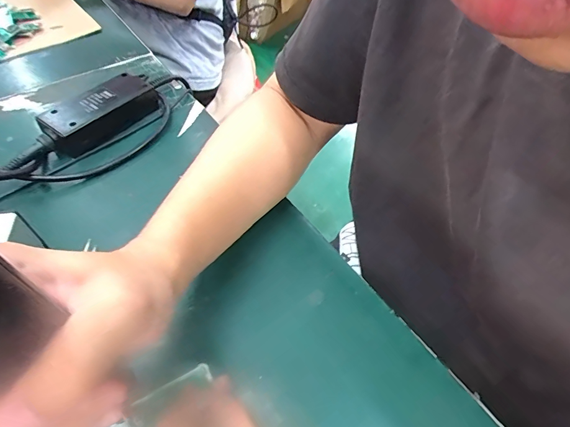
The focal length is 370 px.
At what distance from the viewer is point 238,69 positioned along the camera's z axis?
0.929 meters

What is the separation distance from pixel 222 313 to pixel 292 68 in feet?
0.700

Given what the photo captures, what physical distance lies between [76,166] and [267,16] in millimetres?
1592

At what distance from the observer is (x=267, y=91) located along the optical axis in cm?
35.1

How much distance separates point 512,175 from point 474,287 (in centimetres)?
10.4

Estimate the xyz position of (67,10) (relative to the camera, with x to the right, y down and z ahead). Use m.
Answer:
(-0.368, -0.344, 0.632)

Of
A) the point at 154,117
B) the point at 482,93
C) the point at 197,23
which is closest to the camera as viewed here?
the point at 482,93

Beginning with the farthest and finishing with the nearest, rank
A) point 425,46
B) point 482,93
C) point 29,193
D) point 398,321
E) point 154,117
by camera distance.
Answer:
point 154,117
point 29,193
point 398,321
point 425,46
point 482,93

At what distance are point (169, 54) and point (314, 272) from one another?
657mm

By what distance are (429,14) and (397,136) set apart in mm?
80

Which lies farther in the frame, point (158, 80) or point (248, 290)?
point (158, 80)

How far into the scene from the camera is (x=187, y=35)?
30.44 inches

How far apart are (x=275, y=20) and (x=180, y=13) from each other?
1228mm

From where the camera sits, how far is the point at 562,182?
0.175 metres

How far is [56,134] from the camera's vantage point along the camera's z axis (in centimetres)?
37.8

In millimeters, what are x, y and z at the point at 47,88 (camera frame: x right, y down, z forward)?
(-300, -158, 471)

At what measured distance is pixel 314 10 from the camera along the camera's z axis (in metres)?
0.295

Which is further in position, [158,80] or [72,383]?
[158,80]

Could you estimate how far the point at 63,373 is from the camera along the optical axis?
0.127 meters

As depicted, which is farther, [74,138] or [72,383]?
[74,138]

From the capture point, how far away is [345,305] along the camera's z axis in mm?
299

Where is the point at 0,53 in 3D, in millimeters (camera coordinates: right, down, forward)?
(-385, -217, 505)

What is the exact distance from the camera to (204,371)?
0.249 meters
